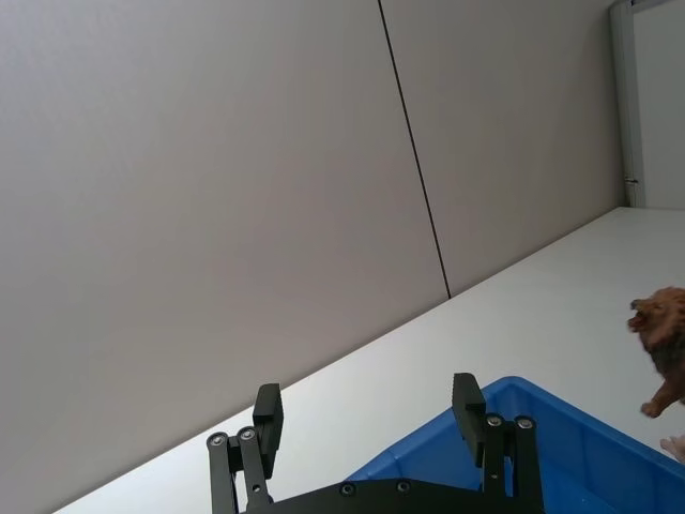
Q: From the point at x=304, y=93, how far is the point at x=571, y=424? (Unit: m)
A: 0.434
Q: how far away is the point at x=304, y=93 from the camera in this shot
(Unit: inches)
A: 20.1
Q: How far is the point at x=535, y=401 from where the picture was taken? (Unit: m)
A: 0.321
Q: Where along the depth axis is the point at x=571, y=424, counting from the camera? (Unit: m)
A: 0.295
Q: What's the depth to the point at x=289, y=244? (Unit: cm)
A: 52.8
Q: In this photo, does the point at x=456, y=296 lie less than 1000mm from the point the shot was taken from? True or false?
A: True.
